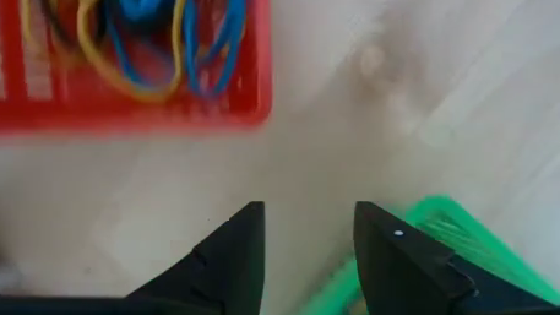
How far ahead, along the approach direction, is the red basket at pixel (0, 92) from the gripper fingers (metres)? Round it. 0.05m
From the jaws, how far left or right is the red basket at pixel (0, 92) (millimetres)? 116mm to the left
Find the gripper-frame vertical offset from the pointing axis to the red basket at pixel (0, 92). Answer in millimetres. 25mm up
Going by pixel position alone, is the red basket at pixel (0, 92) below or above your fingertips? above
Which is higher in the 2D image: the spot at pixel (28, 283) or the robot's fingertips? the robot's fingertips
